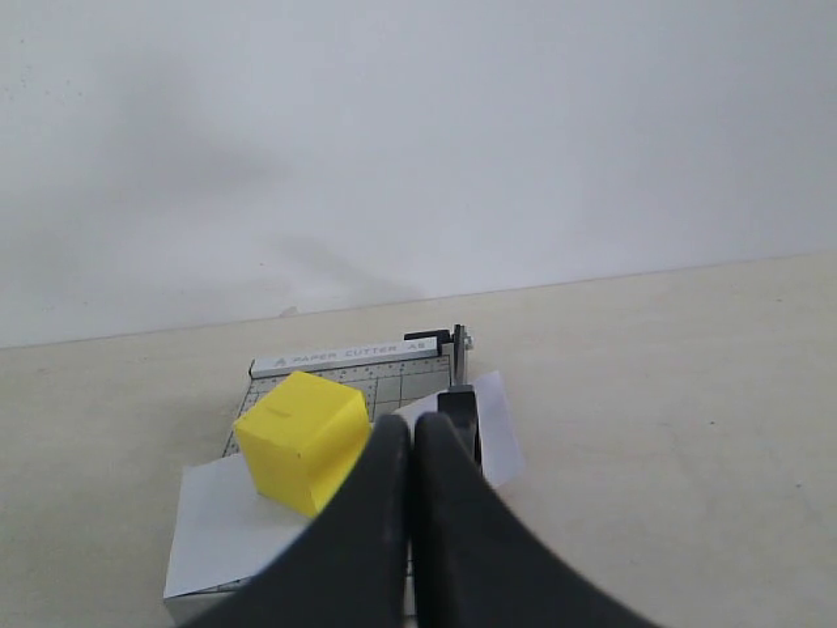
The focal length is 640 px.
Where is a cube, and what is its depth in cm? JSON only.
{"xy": [304, 435], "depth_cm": 39.6}
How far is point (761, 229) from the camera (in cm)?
62.9
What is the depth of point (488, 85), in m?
0.574
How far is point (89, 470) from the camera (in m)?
0.552
